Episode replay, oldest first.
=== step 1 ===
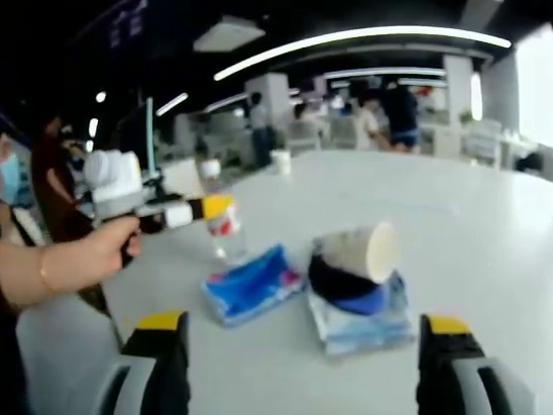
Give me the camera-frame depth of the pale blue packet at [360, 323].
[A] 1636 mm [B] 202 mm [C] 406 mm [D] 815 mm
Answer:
[B] 202 mm
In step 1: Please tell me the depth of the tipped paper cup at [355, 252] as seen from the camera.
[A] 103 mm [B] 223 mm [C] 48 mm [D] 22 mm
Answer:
[B] 223 mm
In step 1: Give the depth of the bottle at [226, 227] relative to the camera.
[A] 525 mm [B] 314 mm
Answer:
[B] 314 mm
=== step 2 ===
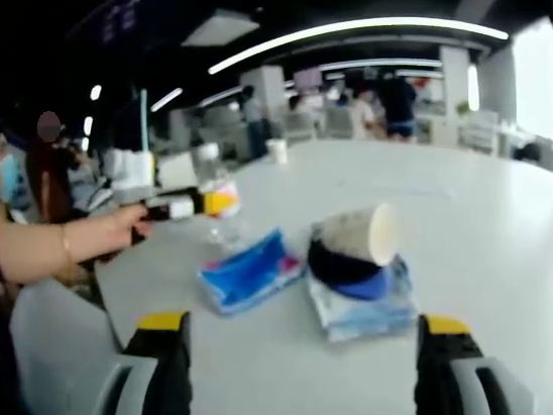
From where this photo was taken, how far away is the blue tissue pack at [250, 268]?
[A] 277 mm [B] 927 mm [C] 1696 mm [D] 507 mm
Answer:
[A] 277 mm
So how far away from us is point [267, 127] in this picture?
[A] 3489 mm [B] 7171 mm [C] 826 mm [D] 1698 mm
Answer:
[A] 3489 mm
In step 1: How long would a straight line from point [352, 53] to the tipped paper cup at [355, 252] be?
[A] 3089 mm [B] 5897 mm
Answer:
[B] 5897 mm
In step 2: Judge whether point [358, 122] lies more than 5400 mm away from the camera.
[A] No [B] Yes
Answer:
[A] No
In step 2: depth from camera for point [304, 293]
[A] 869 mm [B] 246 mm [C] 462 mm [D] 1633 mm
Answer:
[B] 246 mm
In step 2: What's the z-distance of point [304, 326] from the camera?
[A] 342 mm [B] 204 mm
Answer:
[B] 204 mm
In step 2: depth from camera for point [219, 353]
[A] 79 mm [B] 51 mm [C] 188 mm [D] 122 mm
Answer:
[C] 188 mm
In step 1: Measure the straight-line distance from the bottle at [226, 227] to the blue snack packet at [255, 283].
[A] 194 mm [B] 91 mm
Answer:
[B] 91 mm
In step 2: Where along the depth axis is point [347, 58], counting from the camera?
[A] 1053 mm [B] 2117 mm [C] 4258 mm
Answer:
[C] 4258 mm
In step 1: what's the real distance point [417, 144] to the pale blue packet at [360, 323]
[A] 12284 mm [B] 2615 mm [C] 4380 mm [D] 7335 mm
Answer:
[B] 2615 mm
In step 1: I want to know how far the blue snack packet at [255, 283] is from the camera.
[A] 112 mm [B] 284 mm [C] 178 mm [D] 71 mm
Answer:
[B] 284 mm
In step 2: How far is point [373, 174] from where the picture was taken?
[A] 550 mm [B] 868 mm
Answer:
[A] 550 mm
